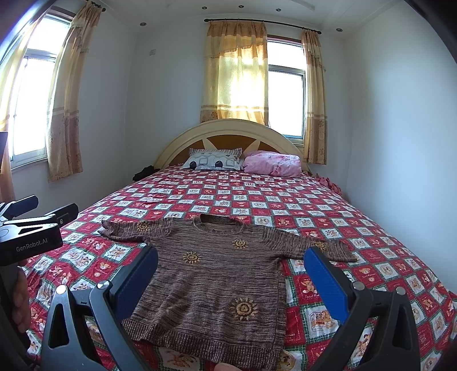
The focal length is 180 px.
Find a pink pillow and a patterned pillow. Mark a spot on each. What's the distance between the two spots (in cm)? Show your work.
Pink pillow: pixel (265, 163), depth ≈ 160.8 cm
Patterned pillow: pixel (202, 159), depth ≈ 175.1 cm
Offset across the image ≈ 62.2 cm
Depth offset = 175.1 - 160.8 = 14.3 cm
Straight-line distance = √(offset across the image² + depth offset²) = √(62.2² + 14.3²) = 63.8 cm
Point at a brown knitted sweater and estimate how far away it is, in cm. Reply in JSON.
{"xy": [213, 302], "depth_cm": 31.6}
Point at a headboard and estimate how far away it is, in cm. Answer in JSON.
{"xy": [222, 133], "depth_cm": 191.5}
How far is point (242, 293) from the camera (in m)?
0.34
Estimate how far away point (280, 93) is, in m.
1.83
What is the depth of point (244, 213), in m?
0.78
